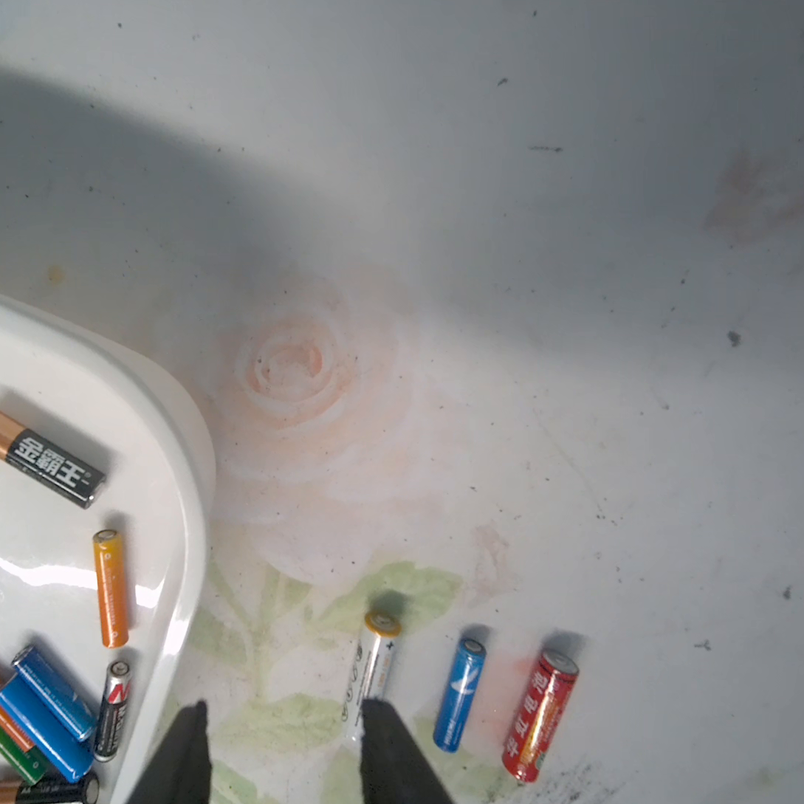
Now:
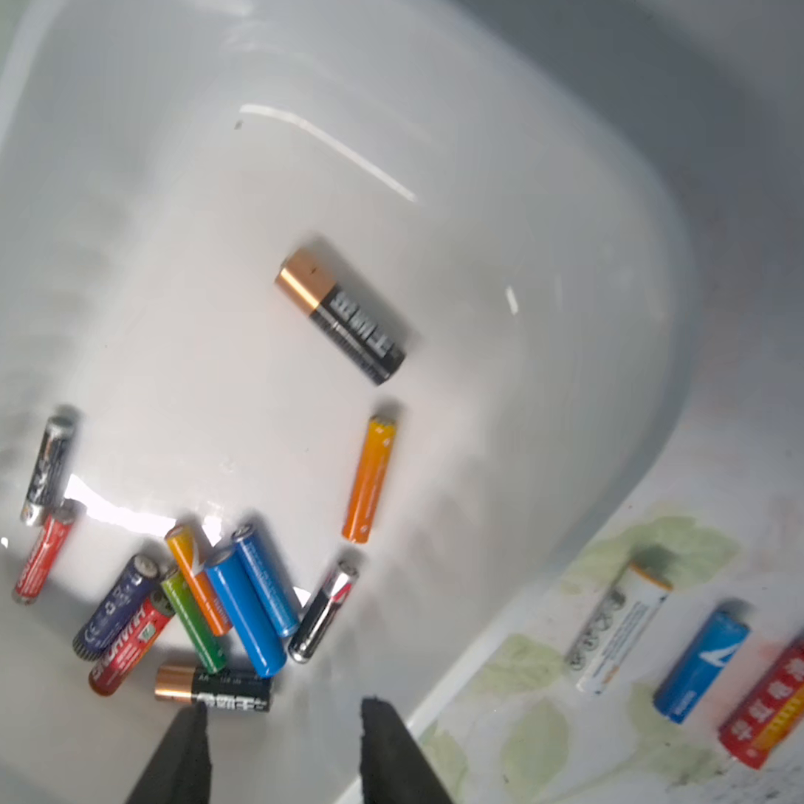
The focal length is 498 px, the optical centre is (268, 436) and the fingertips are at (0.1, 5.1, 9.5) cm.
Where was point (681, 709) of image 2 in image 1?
[448, 738]
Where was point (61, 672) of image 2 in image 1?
out of view
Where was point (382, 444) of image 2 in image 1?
[105, 558]
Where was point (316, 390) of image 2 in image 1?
[42, 519]
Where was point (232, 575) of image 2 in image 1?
[19, 696]
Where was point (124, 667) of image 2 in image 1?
out of view
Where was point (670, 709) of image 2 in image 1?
[442, 740]
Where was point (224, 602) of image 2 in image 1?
[20, 721]
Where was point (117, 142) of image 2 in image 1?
out of view
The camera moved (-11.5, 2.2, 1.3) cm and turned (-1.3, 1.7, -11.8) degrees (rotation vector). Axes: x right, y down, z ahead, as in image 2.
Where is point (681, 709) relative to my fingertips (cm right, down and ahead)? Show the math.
Same point in image 1: (448, 738)
Lens distortion: small
Without the rotation = (448, 738) rotated by (1.3, -1.7, 11.8) degrees = (367, 748)
Shift in x = 367 - 681 = -314 px
Pixels from centre = 367 - 268 = 99 px
Depth = (focal length * move right - pixels from centre * move ahead) / shift = (498 * (-11.5) - 99 * 1.3) / (-314) = (-5727 - 128.7) / (-314) = -5855.7 / (-314) = 18.6 cm
Right of the camera ≈ 15.4 cm
Down from the camera ≈ 9.5 cm
Offset = (right, down, depth) - fingertips = (15.4, 9.5, 18.6) - (0.1, 5.1, 9.5) = (15.3, 4.4, 9.1) cm
Between the fingers? no
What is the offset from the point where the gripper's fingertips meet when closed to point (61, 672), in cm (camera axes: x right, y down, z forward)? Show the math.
Same point in image 1: out of view, so can't triangulate
Depth by eye ≈ 21.0 cm
Right of the camera ≈ -8.8 cm
Down from the camera ≈ 9.3 cm
Offset = (right, down, depth) - fingertips = (-8.8, 9.3, 21.0) - (0.1, 5.1, 9.5) = (-8.9, 4.2, 11.5) cm
Between the fingers? no
